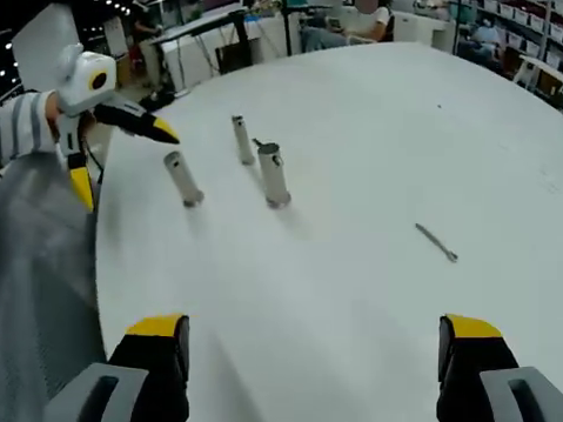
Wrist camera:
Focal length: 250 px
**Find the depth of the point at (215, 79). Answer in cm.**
58.8 cm

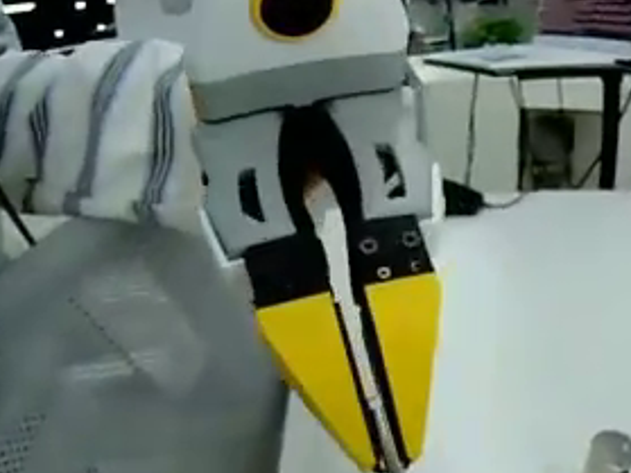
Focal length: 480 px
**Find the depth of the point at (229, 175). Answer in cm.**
15.8 cm

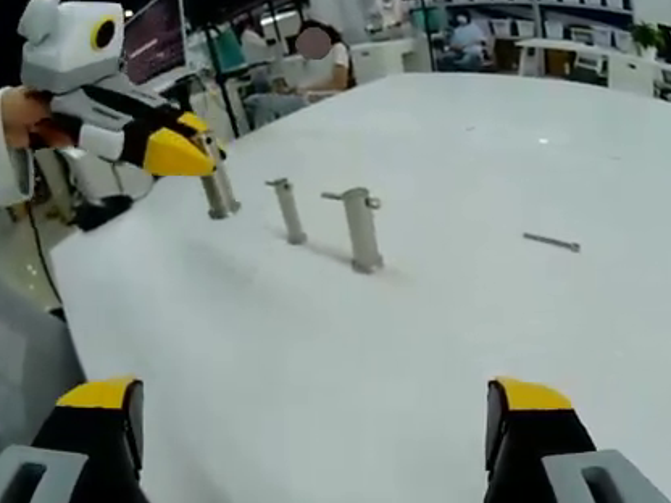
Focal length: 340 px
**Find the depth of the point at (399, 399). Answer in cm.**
17.5 cm

